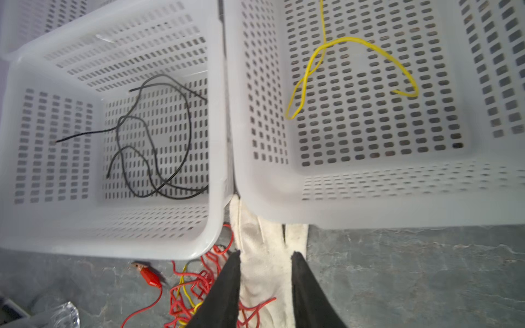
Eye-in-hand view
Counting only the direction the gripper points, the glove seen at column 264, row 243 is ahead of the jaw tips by 4.1in.
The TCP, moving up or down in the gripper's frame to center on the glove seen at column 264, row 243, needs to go 4.4in down.
